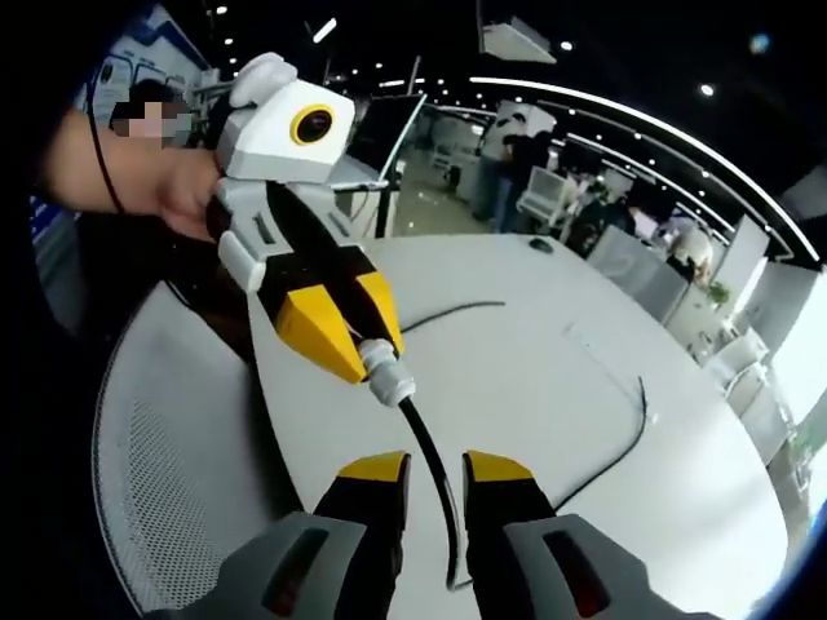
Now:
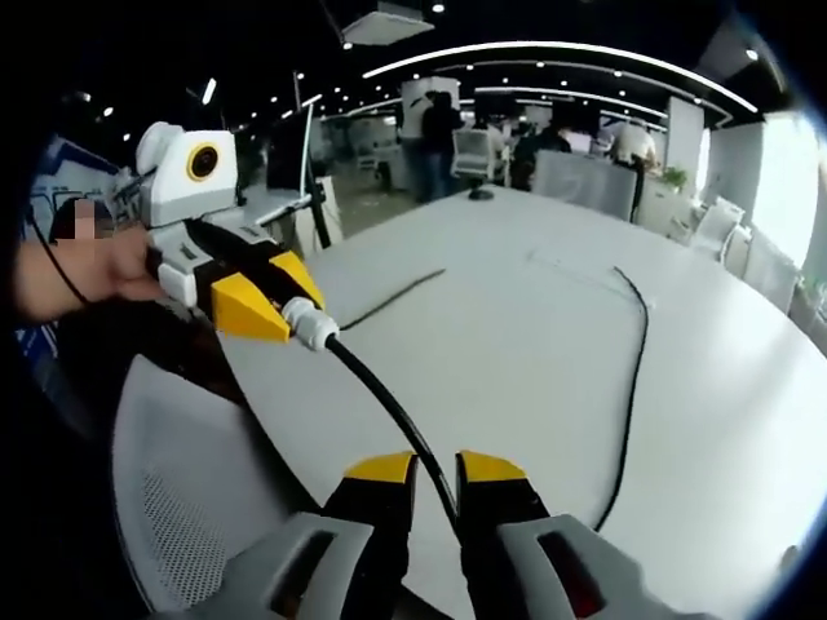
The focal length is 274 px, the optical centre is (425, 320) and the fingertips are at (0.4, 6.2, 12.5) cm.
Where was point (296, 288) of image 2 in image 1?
[380, 325]
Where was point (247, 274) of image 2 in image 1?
[329, 289]
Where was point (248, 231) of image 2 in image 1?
[335, 223]
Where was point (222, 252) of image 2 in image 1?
[305, 247]
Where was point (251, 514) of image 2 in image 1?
[227, 476]
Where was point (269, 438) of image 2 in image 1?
[268, 410]
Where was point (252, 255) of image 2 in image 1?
[338, 262]
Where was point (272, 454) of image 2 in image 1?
[263, 424]
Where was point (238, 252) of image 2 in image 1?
[322, 252]
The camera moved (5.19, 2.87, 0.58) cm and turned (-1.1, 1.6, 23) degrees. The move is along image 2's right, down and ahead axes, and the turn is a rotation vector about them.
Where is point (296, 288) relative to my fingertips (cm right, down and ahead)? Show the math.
Match in image 1: (380, 325)
Lens distortion: too large to triangulate
Estimated depth ≈ 14.1 cm
Right of the camera ≈ -7.3 cm
Down from the camera ≈ -1.8 cm
Offset = (right, down, depth) − fingertips = (-7.3, -1.8, 14.1) − (0.4, 6.2, 12.5) = (-7.7, -8.0, 1.6) cm
Is that point where the fingertips would close? no
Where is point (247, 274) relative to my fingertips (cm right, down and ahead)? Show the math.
Match in image 1: (329, 289)
Lens distortion: too large to triangulate
Estimated depth ≈ 14.7 cm
Right of the camera ≈ -11.4 cm
Down from the camera ≈ -3.0 cm
Offset = (right, down, depth) − fingertips = (-11.4, -3.0, 14.7) − (0.4, 6.2, 12.5) = (-11.8, -9.2, 2.2) cm
Is that point where the fingertips would close? no
